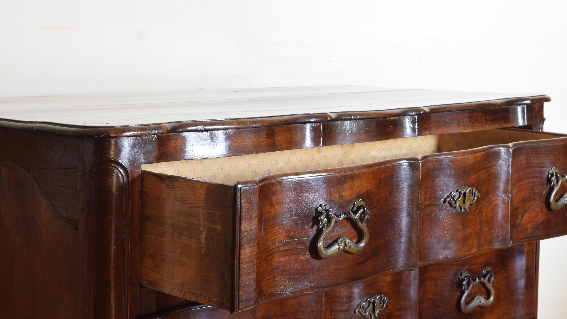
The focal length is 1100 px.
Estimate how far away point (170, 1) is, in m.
2.487
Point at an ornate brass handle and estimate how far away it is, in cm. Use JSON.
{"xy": [342, 241], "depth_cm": 168.7}
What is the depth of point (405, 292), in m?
2.031
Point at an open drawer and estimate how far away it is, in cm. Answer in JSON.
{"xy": [343, 202], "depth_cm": 169.5}
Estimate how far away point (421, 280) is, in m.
2.063
